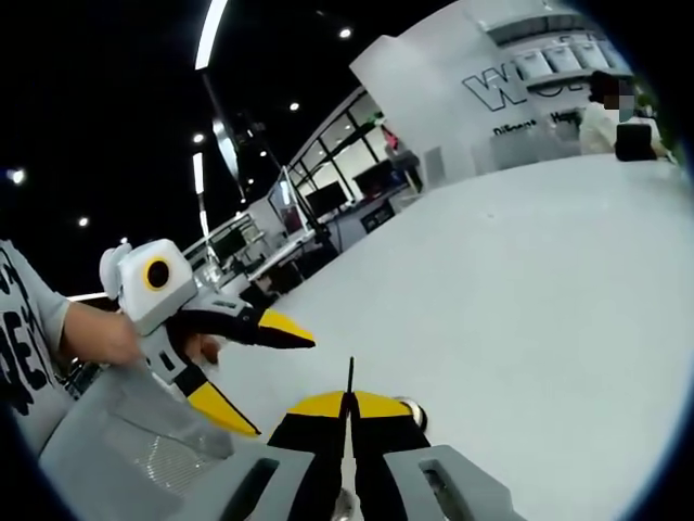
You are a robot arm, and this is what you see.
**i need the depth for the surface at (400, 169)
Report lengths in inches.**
86.9 inches

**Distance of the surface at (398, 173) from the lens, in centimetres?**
226.5 centimetres

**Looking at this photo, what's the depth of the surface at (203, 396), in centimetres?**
11.1 centimetres

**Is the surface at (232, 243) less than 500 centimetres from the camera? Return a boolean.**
true

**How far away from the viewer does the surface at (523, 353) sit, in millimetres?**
140 millimetres

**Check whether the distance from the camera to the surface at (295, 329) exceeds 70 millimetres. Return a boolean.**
true

